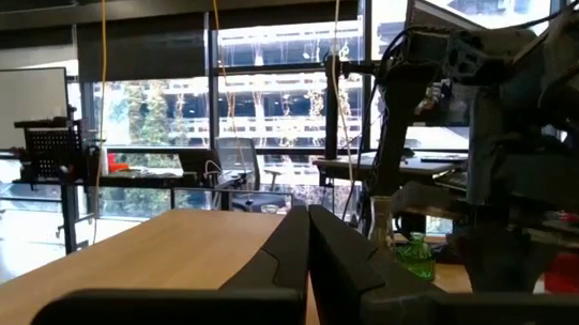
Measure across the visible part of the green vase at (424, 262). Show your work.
True size: about 6.4 cm
Edge pixels: (408, 245), (434, 273)
Size in pixels = sqrt((434 - 408)^2 + (273 - 245)^2) = 38 px
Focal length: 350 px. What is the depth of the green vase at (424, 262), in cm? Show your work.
Distance = focal length * true size / size in pixels = 350 * 6.4 / 38 = 58.9 cm
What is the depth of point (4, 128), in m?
3.47
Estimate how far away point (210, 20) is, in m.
3.19
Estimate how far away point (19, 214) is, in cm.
367.1
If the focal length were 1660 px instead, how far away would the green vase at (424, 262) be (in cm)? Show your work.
Distance = focal length * true size / size in pixels = 1660 * 6.4 / 38 = 279.6 cm
